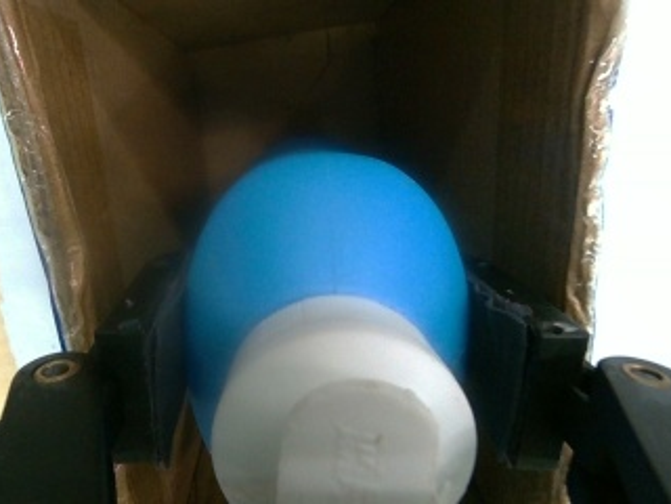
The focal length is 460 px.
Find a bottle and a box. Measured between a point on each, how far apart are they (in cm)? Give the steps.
Bottle: at (334, 244), depth ≈ 7.9 cm
Box: at (154, 89), depth ≈ 15.1 cm
Gap in the image plane ≈ 7.3 cm
Depth gap = 15.1 - 7.9 = 7.2 cm
Distance = √(gap in the image plane² + depth gap²) = √(7.3² + 7.2²) = 10.3 cm
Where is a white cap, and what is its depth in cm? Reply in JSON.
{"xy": [342, 427], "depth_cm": 5.7}
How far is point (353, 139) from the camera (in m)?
0.23
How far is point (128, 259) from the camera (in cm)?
9.2
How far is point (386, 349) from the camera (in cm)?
6.1
